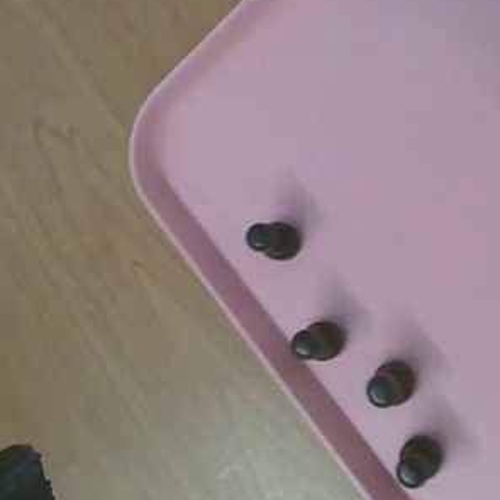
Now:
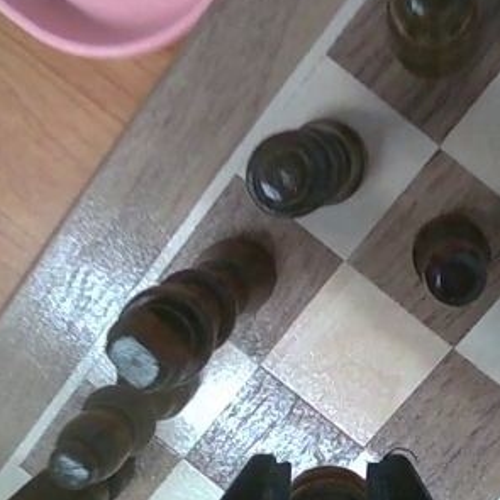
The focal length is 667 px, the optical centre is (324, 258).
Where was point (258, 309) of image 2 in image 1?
out of view
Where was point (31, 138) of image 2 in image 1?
out of view
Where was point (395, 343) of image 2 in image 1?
out of view
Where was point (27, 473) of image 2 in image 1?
out of view
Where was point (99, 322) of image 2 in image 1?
out of view
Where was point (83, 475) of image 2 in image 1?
out of view
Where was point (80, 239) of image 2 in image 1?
out of view
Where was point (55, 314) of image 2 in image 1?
out of view
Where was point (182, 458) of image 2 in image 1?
out of view
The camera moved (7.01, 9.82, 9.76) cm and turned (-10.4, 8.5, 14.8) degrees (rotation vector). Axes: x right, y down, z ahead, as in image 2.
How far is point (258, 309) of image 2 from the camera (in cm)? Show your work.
In image 1: out of view, so can't triangulate
Depth ≈ 14.4 cm
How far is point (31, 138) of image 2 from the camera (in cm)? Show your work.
In image 1: out of view, so can't triangulate
Depth ≈ 17.3 cm
